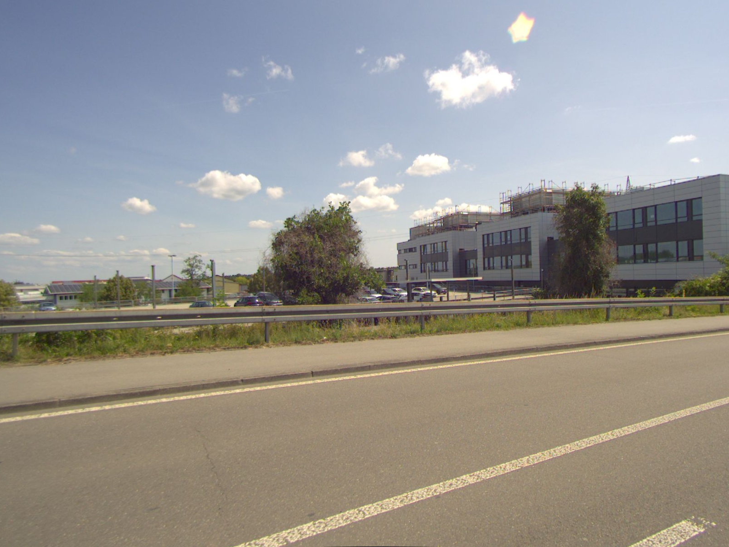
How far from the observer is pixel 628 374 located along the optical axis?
21.8 feet

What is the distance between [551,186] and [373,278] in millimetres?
75344

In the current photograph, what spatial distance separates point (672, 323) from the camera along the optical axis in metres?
12.9

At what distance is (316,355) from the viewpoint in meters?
7.54

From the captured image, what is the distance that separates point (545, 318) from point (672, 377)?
7.58m

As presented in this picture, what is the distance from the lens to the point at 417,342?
9.11 m

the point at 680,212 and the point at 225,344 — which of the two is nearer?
the point at 225,344

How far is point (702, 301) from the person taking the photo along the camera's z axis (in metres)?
19.5

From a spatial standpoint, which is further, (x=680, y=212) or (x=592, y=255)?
(x=680, y=212)

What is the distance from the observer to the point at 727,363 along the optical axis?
7.46m

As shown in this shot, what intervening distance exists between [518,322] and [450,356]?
5.65 metres

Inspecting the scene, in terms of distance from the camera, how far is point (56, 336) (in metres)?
7.87

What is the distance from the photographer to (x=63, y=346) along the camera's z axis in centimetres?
781

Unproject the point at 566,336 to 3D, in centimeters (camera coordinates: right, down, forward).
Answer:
(463, 139, 1013)

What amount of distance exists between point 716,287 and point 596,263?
8.62 m

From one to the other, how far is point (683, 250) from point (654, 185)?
329 inches

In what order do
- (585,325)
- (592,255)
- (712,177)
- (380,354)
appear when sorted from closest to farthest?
1. (380,354)
2. (585,325)
3. (592,255)
4. (712,177)

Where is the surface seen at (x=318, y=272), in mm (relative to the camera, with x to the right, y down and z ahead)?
(-1317, -29, 12817)

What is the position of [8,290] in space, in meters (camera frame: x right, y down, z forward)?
(-57.86, 2.68, 75.11)

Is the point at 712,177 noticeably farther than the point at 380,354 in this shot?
Yes

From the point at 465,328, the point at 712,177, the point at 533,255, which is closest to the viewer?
the point at 465,328

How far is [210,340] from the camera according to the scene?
901cm

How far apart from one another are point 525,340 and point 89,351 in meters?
8.15
